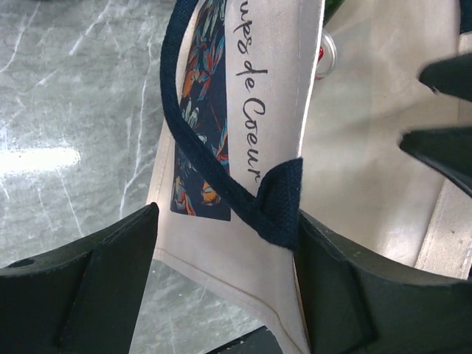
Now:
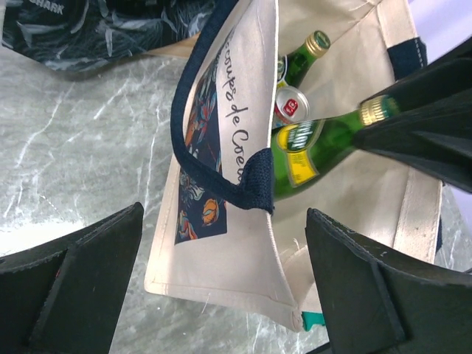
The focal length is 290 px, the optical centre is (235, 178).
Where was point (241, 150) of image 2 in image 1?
[254, 126]
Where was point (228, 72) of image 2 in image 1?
[243, 12]
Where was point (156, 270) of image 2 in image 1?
hidden
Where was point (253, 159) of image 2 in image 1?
[276, 172]
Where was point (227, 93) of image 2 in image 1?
[239, 42]
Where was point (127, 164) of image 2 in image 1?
[114, 114]
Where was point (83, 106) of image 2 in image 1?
[55, 36]
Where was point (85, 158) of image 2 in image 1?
[62, 105]
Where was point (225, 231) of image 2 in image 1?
[228, 219]
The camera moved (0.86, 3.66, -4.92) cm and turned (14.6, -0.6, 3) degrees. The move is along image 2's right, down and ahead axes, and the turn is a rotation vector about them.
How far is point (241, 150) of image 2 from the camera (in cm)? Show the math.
In image 1: (254, 126)
Lens distortion: small
With the camera's turn undone = (254, 126) rotated by (-14.6, 0.6, -3) degrees = (256, 199)
Disparity in y = 199 - 150 = 49 px
Pixels from centre = 199 - 178 = 21 px
Depth = (focal length × move down - pixels from centre × move ahead) / disparity = (290 × 3.66 - 21 × (-4.92)) / 49 = (1061.4 - (-103.32)) / 49 = 1164.72 / 49 = 23.8 cm
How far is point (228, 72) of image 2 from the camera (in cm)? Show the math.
In image 1: (243, 12)
Lens distortion: small
With the camera's turn undone = (243, 12) rotated by (-14.6, 0.6, -3) degrees = (239, 99)
Disparity in y = 99 - 72 = 27 px
Pixels from centre = 99 - 178 = -79 px
Depth = (focal length × move down - pixels from centre × move ahead) / disparity = (290 × 3.66 - (-79) × (-4.92)) / 27 = (1061.4 - 388.68) / 27 = 672.72 / 27 = 24.9 cm
